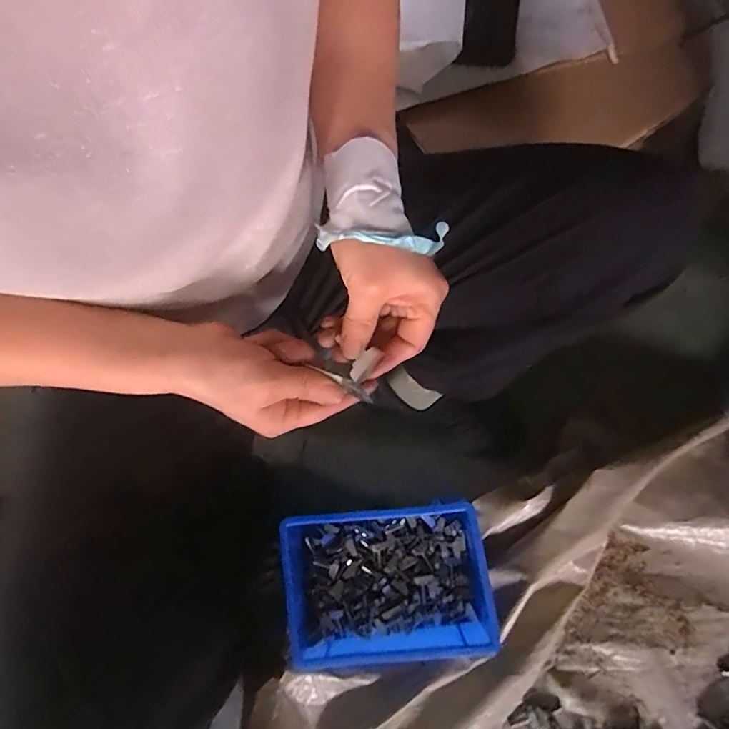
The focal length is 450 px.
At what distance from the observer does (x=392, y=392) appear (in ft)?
2.00

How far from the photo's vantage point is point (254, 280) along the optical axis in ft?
1.10

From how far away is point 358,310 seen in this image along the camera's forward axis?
0.28 m

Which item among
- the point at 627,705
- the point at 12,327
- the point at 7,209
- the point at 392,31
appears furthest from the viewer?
the point at 627,705

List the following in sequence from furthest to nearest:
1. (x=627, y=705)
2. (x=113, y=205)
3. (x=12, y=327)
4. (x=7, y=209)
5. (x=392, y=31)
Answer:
1. (x=627, y=705)
2. (x=392, y=31)
3. (x=12, y=327)
4. (x=113, y=205)
5. (x=7, y=209)

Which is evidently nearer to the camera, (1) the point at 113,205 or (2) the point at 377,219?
(1) the point at 113,205

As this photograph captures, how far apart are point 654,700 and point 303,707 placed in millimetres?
444

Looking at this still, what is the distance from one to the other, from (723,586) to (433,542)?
39.1 cm

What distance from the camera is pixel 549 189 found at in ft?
1.17

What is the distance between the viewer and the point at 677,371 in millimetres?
672

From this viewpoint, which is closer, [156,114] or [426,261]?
[156,114]

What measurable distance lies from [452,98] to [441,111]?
0.02 meters

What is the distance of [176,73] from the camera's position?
0.17 metres

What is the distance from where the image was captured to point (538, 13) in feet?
1.83

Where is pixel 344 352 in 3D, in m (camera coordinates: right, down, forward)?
(-0.013, -0.008, 0.301)

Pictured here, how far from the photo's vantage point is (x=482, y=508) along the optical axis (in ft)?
1.97

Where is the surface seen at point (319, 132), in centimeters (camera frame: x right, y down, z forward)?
(-3.0, -15.7, 30.3)

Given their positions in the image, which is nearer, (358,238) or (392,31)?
(358,238)

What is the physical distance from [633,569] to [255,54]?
72.4 centimetres

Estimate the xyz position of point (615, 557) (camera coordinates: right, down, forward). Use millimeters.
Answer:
(346, 266, 618)

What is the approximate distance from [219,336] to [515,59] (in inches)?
21.31

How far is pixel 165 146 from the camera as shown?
190 millimetres
